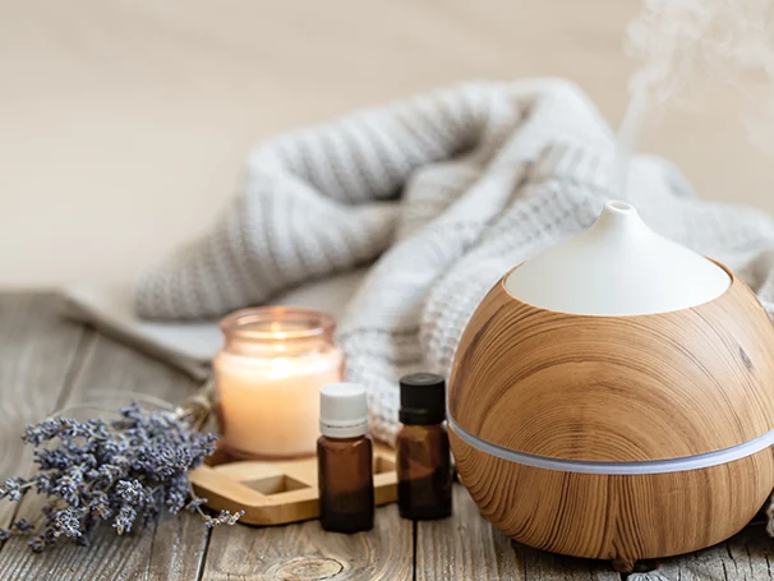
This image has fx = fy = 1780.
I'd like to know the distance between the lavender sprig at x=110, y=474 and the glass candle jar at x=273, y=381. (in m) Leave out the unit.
0.121
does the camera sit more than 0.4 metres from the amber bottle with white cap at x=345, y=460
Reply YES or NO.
YES
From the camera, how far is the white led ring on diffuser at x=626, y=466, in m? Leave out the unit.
0.797
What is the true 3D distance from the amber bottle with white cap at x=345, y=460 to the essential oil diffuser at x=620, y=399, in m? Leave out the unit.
0.161
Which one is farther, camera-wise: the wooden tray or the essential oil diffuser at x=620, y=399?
wooden tray
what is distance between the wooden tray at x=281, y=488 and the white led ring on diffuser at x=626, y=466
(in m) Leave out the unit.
0.227
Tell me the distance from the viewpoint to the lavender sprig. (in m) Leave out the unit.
0.878
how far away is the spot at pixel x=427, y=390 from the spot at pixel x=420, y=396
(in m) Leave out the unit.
0.005
